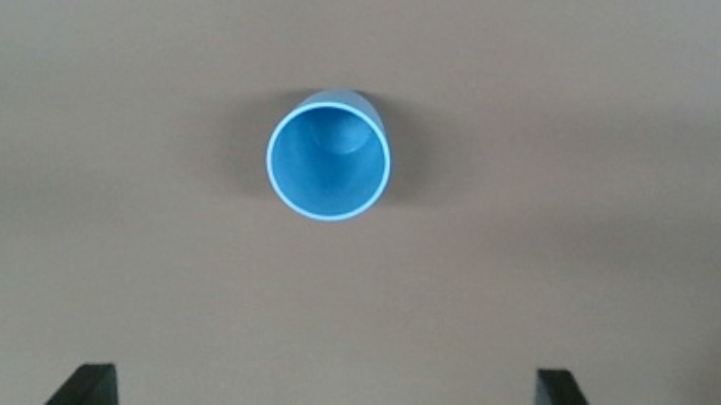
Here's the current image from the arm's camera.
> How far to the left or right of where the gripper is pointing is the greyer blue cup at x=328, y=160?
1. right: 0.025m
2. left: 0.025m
2. left: 0.025m
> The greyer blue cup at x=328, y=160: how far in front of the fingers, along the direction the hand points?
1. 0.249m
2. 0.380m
2. 0.380m
